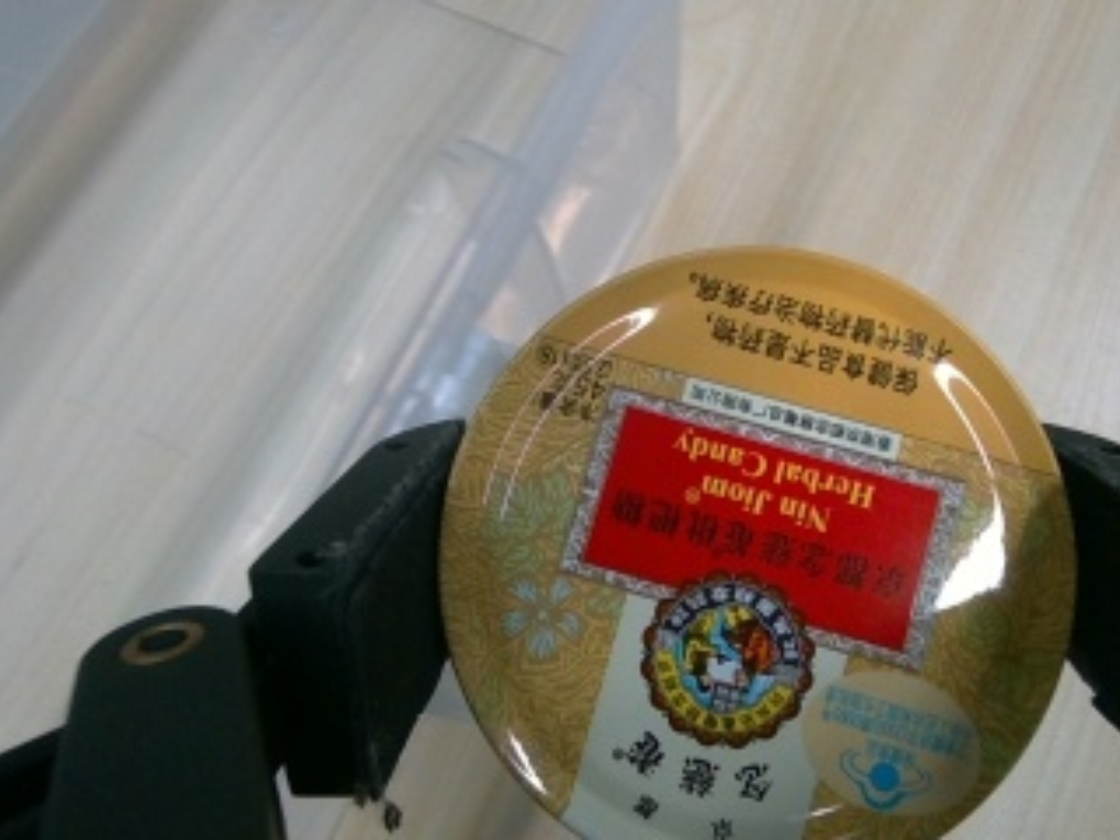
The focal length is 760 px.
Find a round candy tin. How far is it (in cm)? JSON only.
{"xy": [761, 565], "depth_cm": 7.7}
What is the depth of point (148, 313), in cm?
23.4
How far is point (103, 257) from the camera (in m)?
0.238
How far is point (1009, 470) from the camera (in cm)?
7.8
